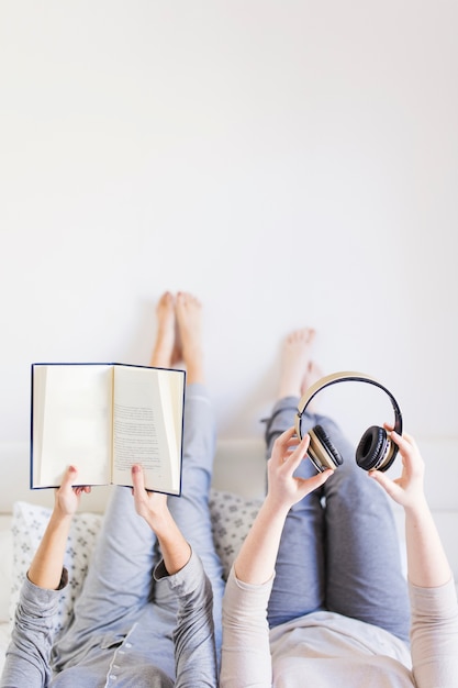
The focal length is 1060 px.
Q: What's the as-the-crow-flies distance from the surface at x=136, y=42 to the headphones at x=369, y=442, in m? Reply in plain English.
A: Just about 1.21 meters.
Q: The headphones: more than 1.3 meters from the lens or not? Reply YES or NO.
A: YES
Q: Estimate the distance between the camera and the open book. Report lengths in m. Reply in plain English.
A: Looks like 1.89 meters.
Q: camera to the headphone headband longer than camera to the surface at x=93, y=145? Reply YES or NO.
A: NO
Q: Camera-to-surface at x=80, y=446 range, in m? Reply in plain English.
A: Its depth is about 1.88 meters.
